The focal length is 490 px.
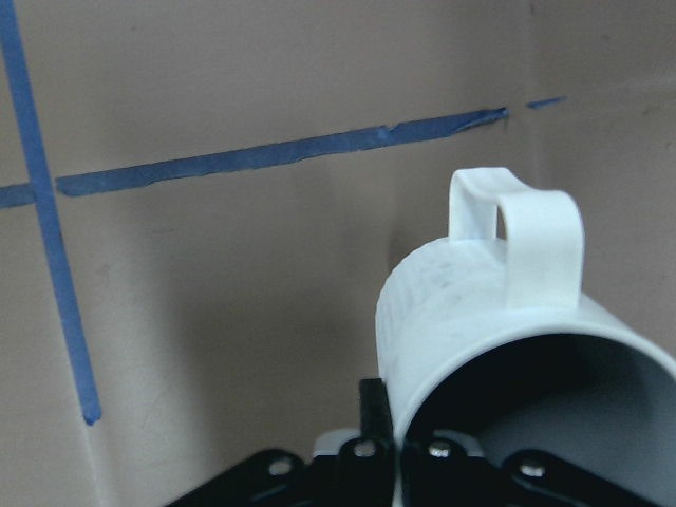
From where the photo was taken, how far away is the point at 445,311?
152mm

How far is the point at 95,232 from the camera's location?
0.239 metres

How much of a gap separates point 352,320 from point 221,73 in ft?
0.442

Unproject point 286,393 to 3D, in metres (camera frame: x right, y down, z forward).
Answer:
(-0.031, 0.073, 0.256)

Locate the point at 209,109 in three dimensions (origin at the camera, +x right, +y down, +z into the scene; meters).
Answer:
(-0.065, -0.067, 0.232)

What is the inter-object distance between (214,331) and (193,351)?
0.015m

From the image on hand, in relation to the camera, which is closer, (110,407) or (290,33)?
(290,33)

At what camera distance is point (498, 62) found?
0.767 ft

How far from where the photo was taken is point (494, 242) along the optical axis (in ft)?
0.615

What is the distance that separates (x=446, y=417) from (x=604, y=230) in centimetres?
12.8

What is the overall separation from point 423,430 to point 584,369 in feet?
0.331

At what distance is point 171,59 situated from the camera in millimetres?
228

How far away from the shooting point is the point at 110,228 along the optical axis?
9.43 inches

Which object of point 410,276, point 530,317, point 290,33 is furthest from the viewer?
point 290,33

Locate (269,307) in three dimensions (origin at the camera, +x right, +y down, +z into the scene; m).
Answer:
(-0.039, 0.028, 0.248)

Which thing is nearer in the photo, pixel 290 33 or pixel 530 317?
pixel 530 317

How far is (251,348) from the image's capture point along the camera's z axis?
0.251 metres

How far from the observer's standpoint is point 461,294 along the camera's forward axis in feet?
0.515

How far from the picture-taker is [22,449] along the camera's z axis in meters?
0.255

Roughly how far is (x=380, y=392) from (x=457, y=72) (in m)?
0.161

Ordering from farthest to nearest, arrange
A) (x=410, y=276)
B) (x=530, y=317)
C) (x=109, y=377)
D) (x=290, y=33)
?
(x=109, y=377), (x=290, y=33), (x=410, y=276), (x=530, y=317)

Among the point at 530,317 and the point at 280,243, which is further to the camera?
the point at 280,243
